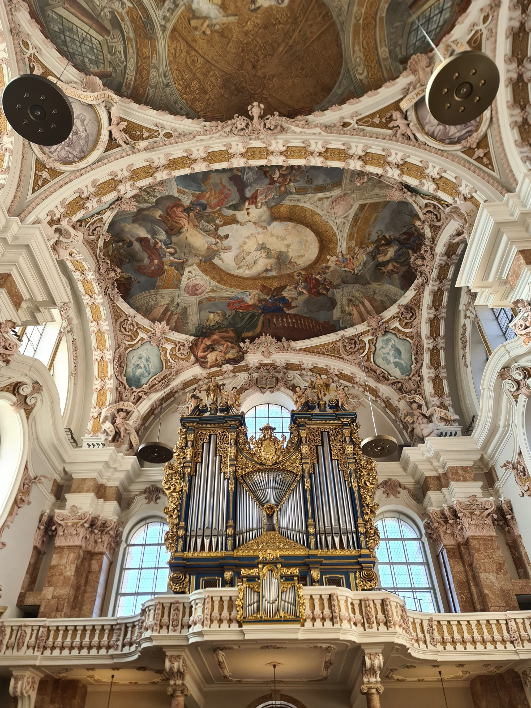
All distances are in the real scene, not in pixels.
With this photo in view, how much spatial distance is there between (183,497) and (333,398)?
424 cm

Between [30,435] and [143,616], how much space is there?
4499mm

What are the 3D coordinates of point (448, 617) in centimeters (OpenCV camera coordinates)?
(327, 471, 1024)

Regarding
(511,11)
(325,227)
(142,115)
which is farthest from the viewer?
(325,227)

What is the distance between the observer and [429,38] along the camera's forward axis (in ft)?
36.4

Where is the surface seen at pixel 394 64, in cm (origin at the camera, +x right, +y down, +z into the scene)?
(260, -585, 1157)

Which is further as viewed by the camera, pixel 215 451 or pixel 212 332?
pixel 212 332

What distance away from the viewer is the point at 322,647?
31.0 ft

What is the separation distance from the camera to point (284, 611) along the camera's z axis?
9.23 meters

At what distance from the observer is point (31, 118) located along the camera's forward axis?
26.2 ft

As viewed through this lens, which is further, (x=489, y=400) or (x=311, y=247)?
(x=311, y=247)

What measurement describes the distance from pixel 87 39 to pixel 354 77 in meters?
5.43

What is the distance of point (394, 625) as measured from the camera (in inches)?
365

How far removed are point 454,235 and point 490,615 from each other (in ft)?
26.4

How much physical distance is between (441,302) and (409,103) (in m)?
5.30

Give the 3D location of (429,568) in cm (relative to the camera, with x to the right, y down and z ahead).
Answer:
(380, 495, 1321)

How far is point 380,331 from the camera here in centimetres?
1577

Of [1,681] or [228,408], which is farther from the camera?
[228,408]

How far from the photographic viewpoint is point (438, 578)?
508 inches

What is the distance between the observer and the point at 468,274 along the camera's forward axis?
1079 centimetres

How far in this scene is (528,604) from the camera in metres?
11.5

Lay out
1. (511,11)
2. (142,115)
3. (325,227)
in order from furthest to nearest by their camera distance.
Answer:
(325,227) → (142,115) → (511,11)

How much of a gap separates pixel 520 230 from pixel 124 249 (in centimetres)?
932
